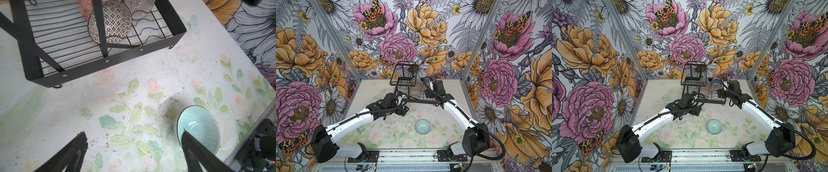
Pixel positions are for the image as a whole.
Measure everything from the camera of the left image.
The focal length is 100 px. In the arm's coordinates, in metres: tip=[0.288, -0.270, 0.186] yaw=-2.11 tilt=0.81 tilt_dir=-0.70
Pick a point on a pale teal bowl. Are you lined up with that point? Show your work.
Pale teal bowl: pixel (198, 126)
Going straight down, the gripper lands at: (123, 126)
Offset right in the image ≈ 0.208 m
Offset up in the image ≈ -0.004 m
Image right, in the arm's axes = (cos(yaw), sin(yaw)) = (cos(-2.11), sin(-2.11)) = (-0.513, -0.858)
Image up, in the arm's axes = (-sin(yaw), cos(yaw)) = (0.858, -0.513)
Move = offset right × image right + offset up × image up = 0.208 × (-0.513, -0.858) + (-0.004) × (0.858, -0.513) = (-0.110, -0.176) m
Target = tip + move = (0.288, -0.270) + (-0.110, -0.176) = (0.178, -0.446) m
Distance to move = √((-0.110)² + (-0.176)²) = 0.208 m
Lined up (within 0.02 m)? 0.208 ≥ 0.02, so no
